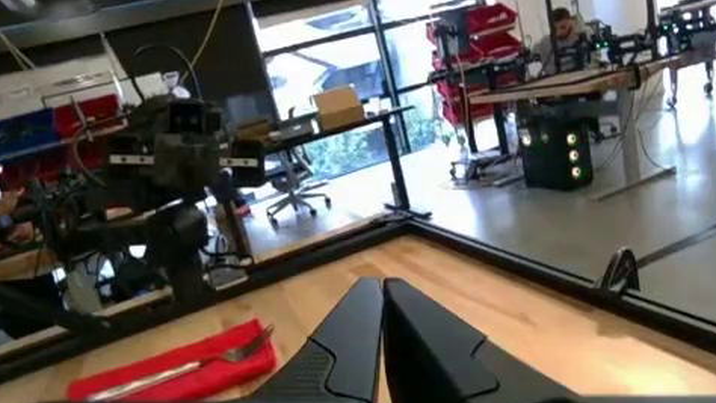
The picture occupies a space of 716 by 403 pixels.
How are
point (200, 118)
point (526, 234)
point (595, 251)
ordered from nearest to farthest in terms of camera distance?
point (200, 118)
point (595, 251)
point (526, 234)

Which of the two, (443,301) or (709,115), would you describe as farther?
(709,115)

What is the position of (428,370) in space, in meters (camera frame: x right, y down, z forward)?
(0.010, 0.024, 0.070)

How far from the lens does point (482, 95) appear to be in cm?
350.3

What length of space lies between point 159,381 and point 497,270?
40.8cm

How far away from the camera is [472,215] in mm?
3172

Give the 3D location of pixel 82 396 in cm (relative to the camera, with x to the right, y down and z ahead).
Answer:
(-29.8, 21.1, 51.5)

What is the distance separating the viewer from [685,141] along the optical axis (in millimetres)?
3554

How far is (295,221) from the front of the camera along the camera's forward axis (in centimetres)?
351.6

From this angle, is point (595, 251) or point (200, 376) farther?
point (595, 251)

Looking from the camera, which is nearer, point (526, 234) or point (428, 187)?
point (526, 234)

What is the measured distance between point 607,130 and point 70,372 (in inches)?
140.31

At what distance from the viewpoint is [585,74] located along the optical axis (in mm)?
3054

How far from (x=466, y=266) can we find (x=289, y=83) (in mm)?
3790

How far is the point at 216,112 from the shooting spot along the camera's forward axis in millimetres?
627

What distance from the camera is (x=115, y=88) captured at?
3.650 m

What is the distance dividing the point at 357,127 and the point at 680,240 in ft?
6.098

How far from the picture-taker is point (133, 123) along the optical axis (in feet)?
2.090

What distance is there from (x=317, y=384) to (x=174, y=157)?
1.762 feet

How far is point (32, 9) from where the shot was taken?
3521 millimetres

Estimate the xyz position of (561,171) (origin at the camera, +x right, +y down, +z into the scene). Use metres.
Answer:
(1.298, -0.191, 3.210)

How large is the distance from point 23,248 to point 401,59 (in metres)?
3.376

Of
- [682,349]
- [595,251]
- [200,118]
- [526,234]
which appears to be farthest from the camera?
[526,234]
